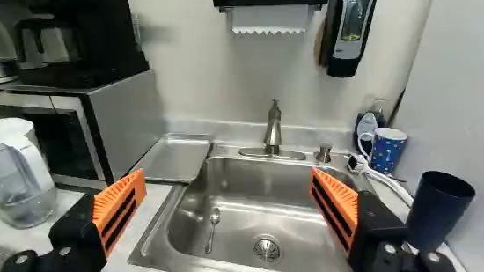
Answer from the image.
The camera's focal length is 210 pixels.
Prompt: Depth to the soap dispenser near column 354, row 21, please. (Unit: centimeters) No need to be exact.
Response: 61

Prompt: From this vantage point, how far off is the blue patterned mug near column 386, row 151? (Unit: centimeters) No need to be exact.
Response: 67

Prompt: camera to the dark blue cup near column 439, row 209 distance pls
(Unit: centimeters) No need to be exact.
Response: 41

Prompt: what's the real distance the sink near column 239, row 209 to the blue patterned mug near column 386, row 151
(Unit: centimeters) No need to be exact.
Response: 55

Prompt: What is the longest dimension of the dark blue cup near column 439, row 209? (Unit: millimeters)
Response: 183

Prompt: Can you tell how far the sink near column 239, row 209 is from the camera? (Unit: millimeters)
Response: 838

